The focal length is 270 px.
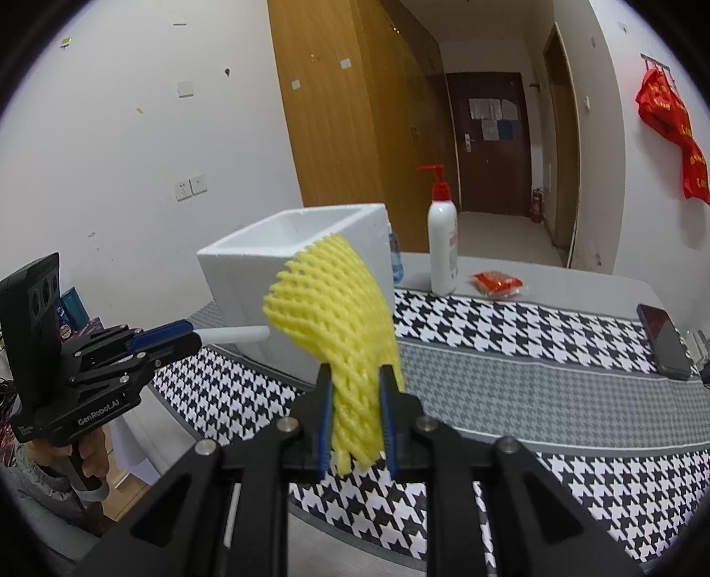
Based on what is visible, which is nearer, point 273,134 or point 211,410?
point 211,410

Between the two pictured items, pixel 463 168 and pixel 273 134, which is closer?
pixel 273 134

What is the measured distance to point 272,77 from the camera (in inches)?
49.24

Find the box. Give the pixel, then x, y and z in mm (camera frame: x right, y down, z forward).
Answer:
[249, 270], at (-98, -17, 239)

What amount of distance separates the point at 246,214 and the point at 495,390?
1410mm

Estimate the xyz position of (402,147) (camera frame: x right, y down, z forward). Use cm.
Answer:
(30.3, -91.9, 158.3)

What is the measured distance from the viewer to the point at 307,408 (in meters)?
0.086

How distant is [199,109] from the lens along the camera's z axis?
3.107 feet

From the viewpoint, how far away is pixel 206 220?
1.139 m

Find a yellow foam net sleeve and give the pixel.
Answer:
[337,310]

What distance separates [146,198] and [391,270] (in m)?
1.110

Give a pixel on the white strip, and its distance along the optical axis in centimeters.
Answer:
(234, 333), 23.4 centimeters

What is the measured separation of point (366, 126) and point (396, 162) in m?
0.342

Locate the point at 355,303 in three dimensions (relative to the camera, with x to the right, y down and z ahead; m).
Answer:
(0.000, 0.008, 0.135)

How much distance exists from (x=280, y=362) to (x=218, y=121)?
1350mm

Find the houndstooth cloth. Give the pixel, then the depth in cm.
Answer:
(533, 355), 26.0 cm

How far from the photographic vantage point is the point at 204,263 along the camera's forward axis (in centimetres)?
28.1

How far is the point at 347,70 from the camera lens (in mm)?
1112

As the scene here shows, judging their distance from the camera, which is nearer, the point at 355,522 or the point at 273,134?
the point at 355,522

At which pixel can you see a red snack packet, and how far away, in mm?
(497, 284), 371 mm

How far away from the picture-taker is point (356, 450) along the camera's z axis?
96 mm

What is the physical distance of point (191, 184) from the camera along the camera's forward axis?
103.2 cm

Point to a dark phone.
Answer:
(664, 339)
